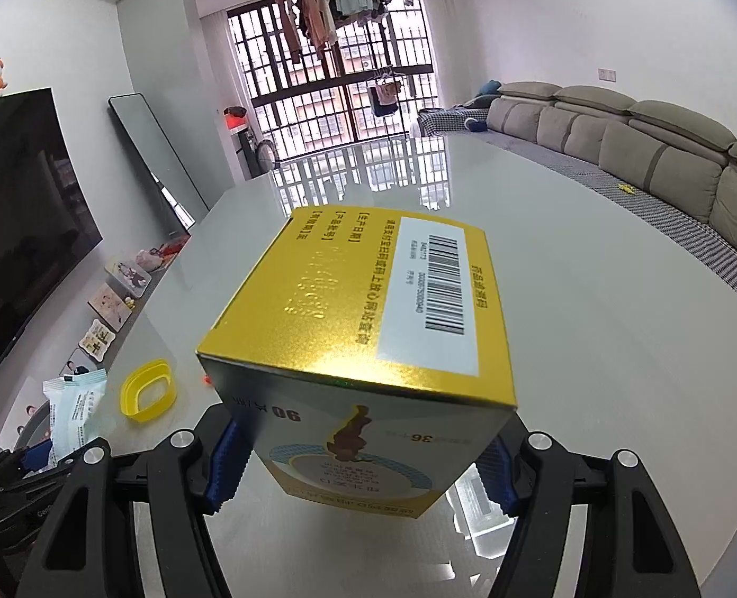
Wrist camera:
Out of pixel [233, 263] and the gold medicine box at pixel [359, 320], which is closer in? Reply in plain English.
The gold medicine box at pixel [359, 320], by the look of it.
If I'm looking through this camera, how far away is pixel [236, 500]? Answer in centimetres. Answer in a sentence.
I'd estimate 19cm.
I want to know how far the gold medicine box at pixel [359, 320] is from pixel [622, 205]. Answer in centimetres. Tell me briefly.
Approximately 158cm.
